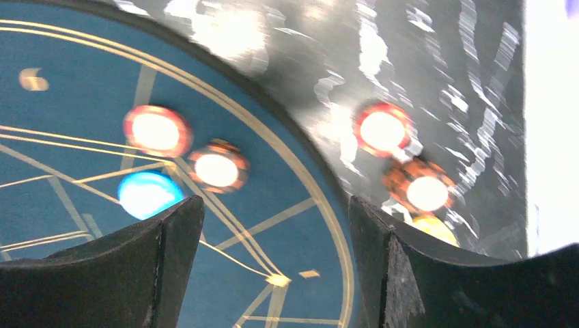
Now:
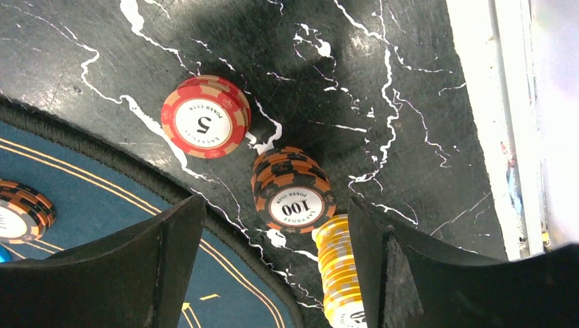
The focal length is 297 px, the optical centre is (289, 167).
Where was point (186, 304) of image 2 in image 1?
[285, 280]
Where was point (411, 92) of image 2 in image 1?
[499, 139]
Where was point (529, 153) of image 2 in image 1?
[548, 200]
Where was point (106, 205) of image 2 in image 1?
[284, 176]
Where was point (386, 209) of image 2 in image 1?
[460, 219]
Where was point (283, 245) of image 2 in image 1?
hidden
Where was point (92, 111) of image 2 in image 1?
[315, 109]
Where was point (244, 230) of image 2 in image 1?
hidden
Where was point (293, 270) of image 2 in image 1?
hidden
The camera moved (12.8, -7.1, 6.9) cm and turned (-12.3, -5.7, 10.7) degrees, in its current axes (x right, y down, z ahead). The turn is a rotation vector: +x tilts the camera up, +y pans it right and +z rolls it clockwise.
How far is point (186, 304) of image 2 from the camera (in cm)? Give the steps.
In image 1: (285, 280)
Lens distortion: small
Corrected for the turn = (285, 280) rotated by (12.3, 5.7, -10.7) degrees = (328, 209)
Parallax in x = 328 - 186 = 142 px
Pixels from centre = 328 - 289 = 39 px
Depth = (focal length · move right - pixels from centre · move ahead) / parallax = (297 · 12.8 - 39 · 6.9) / 142 = (3801.6 - 269.1) / 142 = 3532.5 / 142 = 24.9 cm
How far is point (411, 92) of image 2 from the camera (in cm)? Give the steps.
In image 1: (499, 139)
Lens distortion: small
Corrected for the turn = (499, 139) rotated by (12.3, 5.7, -10.7) degrees = (545, 19)
Parallax in x = 545 - 411 = 134 px
Pixels from centre = 545 - 289 = 256 px
Depth = (focal length · move right - pixels from centre · move ahead) / parallax = (297 · 12.8 - 256 · 6.9) / 134 = (3801.6 - 1766.4) / 134 = 2035.2 / 134 = 15.2 cm
